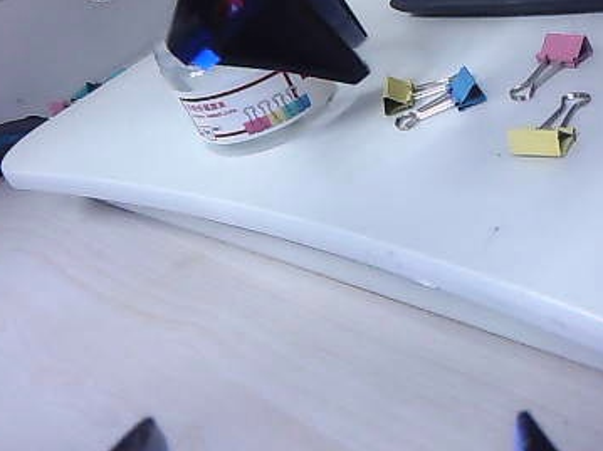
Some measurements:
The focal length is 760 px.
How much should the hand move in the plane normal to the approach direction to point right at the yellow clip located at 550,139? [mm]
61 right, 92 down
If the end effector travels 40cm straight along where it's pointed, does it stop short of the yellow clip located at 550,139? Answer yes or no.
no
